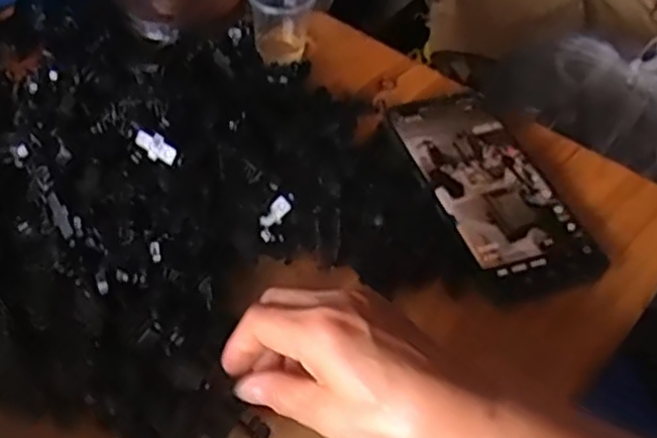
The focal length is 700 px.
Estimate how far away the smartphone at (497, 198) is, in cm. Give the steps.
Edge pixels: (412, 102), (558, 293)
Physical size across the line of sight ≈ 15.2 cm
Apparent size = √((558 - 412)² + (293 - 102)²) = 240 px
Depth = focal length × physical size / apparent size = 700 × 15.2 / 240 = 44.3 cm
